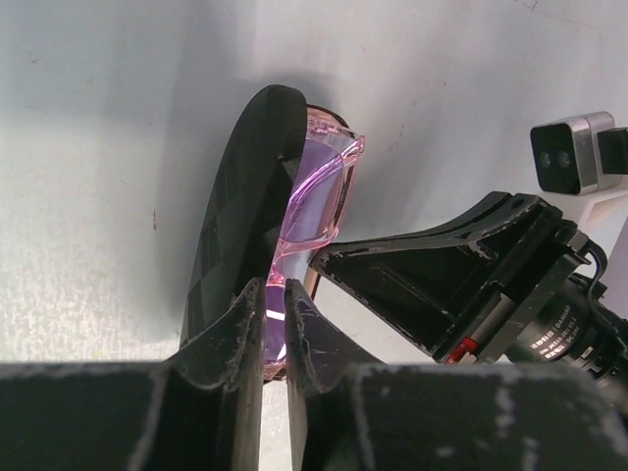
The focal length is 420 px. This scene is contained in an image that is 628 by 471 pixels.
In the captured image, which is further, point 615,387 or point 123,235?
point 615,387

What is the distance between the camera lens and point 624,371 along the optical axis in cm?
22.7

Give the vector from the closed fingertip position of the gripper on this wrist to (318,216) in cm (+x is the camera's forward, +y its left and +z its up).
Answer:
(6.5, -1.6, 2.8)

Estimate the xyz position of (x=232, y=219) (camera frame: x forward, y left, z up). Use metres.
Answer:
(0.153, 0.030, 0.006)

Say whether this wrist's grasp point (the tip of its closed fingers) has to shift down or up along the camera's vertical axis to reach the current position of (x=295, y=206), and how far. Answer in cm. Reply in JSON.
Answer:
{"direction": "up", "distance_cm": 3.2}

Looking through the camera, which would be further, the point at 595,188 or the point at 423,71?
the point at 423,71

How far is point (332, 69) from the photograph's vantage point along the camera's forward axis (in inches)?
8.93

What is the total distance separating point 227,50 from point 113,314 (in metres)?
0.137

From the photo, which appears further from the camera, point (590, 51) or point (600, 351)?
point (590, 51)

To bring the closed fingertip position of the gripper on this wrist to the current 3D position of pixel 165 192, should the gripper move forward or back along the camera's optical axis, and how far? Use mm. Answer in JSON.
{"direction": "forward", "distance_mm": 46}

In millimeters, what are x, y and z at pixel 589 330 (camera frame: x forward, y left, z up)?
(229, -142, -49)

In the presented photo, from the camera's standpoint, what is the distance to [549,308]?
0.227 m

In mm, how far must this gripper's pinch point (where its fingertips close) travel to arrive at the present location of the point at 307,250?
74

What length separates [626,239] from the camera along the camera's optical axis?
25.03 inches

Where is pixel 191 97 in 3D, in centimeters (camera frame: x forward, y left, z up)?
(18.6, 5.6, 6.2)

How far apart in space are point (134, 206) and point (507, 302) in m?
0.190

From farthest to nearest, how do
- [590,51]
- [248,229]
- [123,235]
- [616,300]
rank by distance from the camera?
1. [616,300]
2. [590,51]
3. [123,235]
4. [248,229]

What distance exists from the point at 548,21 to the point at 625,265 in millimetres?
460

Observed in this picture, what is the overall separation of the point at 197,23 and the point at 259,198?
0.301ft

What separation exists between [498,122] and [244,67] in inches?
8.82

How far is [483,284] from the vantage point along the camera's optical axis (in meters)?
0.228

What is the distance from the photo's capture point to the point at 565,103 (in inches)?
15.26

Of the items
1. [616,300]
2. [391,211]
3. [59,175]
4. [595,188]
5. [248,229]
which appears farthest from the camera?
[616,300]

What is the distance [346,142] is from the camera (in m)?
0.209

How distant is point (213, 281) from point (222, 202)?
0.031 meters

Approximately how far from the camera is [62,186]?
6.55 inches

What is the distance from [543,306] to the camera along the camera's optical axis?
219mm
